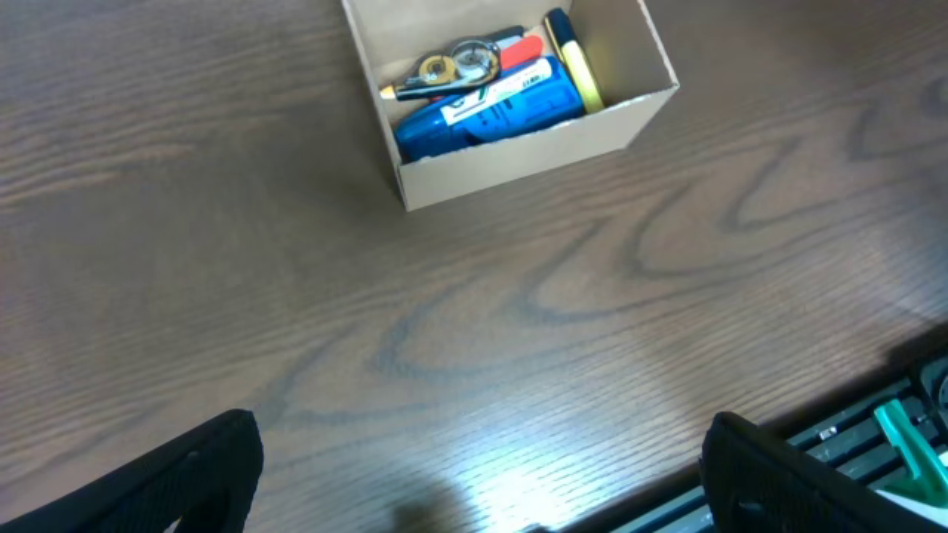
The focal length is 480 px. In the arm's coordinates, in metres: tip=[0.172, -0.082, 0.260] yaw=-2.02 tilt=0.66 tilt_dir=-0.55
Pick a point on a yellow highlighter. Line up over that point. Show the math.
Yellow highlighter: pixel (560, 31)
Where the gripper would land: (447, 383)
Offset right in the picture ≈ 0.087 m
Offset up in the picture ≈ 0.284 m
Picture right, in the arm's axes = (cos(yaw), sin(yaw)) = (cos(-2.02), sin(-2.02)) = (-0.434, -0.901)
Picture up, in the arm's axes = (-sin(yaw), cos(yaw)) = (0.901, -0.434)
Move = offset right × picture right + offset up × picture up = 0.087 × (-0.434, -0.901) + 0.284 × (0.901, -0.434) = (0.218, -0.202) m
New position = tip + move = (0.172, -0.082) + (0.218, -0.202) = (0.390, -0.284) m
Length of the move = √(0.218² + (-0.202)²) = 0.297 m
Already lined up (within 0.02 m)? 0.297 ≥ 0.02, so no
